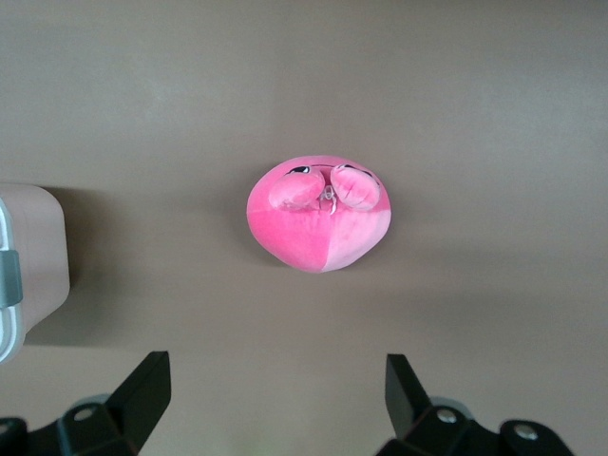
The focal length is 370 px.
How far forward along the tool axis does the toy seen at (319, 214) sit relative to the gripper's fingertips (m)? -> That'd be 0.235 m.
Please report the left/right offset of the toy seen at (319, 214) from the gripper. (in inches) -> Best guess: 1.1 in right.
